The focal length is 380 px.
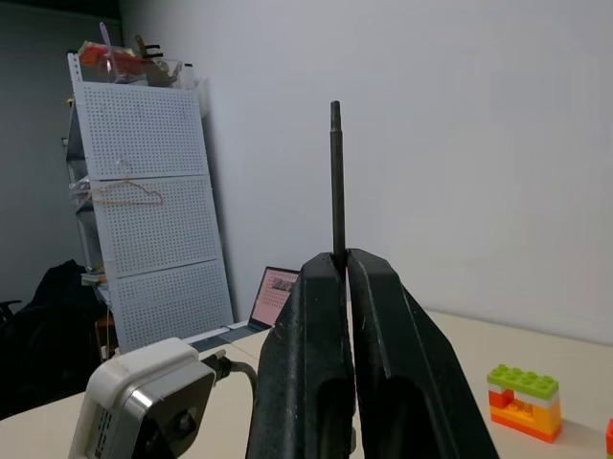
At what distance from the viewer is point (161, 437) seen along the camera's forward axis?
5.81 inches

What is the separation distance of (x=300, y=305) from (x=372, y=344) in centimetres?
1.5

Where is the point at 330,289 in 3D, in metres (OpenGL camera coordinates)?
(0.005, -0.011, -0.074)

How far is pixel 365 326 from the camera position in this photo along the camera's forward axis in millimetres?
71

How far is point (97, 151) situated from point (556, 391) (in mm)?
1358

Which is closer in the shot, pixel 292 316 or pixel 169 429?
pixel 292 316

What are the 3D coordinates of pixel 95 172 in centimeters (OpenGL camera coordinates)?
(-69.7, 19.4, -125.2)

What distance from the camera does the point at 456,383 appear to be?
6.0 cm

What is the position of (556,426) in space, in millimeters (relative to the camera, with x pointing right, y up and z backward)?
(258, -202, -388)

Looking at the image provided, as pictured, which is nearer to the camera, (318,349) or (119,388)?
(318,349)

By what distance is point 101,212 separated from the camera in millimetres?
1264

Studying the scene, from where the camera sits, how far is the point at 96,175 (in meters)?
1.25

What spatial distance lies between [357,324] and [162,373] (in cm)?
10.6

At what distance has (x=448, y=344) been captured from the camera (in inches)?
2.62

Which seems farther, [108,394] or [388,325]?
[108,394]

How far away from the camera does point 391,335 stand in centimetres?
6.5

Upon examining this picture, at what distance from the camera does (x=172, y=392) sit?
143mm

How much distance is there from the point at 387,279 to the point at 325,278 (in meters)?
0.01

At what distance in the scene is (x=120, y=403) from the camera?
0.13 metres

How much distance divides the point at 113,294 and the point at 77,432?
1.28 m

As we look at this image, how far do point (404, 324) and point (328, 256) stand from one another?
0.102ft
